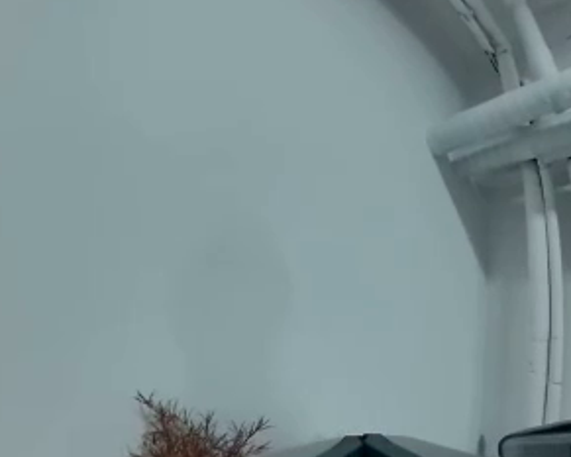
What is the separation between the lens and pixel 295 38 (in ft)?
2.830

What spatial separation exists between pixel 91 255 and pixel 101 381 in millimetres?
205

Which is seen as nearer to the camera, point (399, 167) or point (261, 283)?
point (261, 283)

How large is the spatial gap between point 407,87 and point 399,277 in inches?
31.75

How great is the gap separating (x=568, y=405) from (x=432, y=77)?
60.03 inches

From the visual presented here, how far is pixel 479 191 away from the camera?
4.302ft

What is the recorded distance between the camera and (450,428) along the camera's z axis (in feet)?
2.663

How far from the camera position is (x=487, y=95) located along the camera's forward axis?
1417 millimetres

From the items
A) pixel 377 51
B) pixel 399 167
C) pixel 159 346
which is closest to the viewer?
pixel 159 346

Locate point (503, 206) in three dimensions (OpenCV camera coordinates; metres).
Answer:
(1.061, -0.157, 1.242)

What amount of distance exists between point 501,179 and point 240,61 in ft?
4.033

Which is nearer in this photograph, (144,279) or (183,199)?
(144,279)

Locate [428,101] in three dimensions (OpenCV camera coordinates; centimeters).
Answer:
(60.1, -59.6, 121.3)

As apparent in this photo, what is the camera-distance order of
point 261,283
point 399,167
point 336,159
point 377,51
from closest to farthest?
1. point 261,283
2. point 336,159
3. point 399,167
4. point 377,51

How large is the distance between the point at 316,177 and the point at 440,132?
26.28 inches

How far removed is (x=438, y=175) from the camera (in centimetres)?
111.4

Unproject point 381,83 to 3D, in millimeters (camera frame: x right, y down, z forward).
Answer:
(326, -547, 1040)

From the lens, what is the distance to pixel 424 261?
93.3 centimetres

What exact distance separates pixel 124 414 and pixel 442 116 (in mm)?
1541

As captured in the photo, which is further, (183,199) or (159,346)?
(183,199)

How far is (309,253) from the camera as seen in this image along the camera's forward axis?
704 millimetres

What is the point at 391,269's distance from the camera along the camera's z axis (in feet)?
2.744

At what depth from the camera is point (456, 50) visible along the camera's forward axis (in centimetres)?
159.4
